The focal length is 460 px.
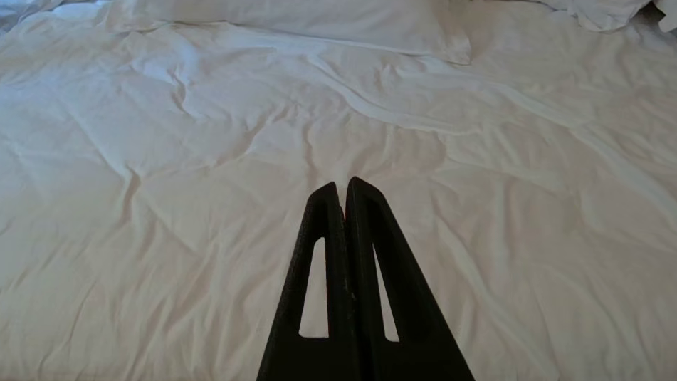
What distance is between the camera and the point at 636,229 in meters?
0.576

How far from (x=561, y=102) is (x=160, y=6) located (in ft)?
2.798

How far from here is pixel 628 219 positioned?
589 mm

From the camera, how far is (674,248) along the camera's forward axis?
1.804ft

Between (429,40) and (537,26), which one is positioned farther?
(537,26)

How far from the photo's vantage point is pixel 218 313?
471 mm

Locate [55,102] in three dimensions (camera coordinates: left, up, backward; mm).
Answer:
(505, 157, -784)

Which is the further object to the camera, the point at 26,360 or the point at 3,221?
the point at 3,221

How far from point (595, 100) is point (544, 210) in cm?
32.9

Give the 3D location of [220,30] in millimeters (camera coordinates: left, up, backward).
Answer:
(266, 358, -1025)

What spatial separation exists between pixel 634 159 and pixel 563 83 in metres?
0.230

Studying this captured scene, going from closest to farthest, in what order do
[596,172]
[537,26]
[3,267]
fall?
[3,267] < [596,172] < [537,26]

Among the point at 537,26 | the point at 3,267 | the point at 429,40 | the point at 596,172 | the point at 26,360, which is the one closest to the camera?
the point at 26,360

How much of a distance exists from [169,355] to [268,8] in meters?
0.778

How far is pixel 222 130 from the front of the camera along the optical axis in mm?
732

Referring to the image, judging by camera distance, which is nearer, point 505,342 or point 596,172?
point 505,342

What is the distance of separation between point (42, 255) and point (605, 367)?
0.625 meters

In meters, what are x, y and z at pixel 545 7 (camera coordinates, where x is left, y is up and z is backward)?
(-0.490, 0.435, -1.151)

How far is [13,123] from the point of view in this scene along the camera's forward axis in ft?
2.387

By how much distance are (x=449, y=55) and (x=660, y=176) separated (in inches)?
17.10

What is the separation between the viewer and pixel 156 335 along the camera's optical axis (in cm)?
45.8

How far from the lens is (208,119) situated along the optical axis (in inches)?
29.69

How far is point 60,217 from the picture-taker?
564mm
